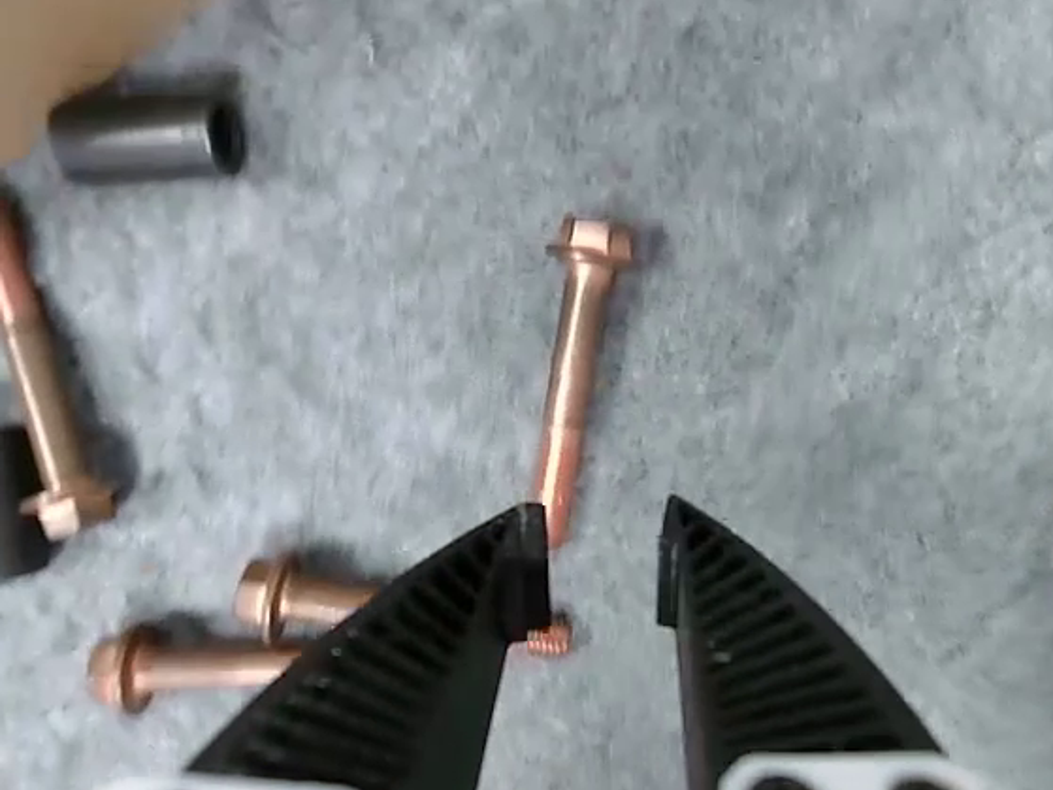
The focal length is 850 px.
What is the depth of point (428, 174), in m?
0.194
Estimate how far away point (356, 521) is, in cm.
20.3
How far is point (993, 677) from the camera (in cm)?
20.0
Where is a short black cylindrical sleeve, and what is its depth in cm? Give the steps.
Location: (149, 131)
Opposite edges: (49, 138), (243, 138)
Apparent span = 243 - 49 = 194 px
True span ≈ 4.1 cm
Distance from the camera = focal length × true span / apparent span = 850 × 4.1 / 194 = 18.0 cm
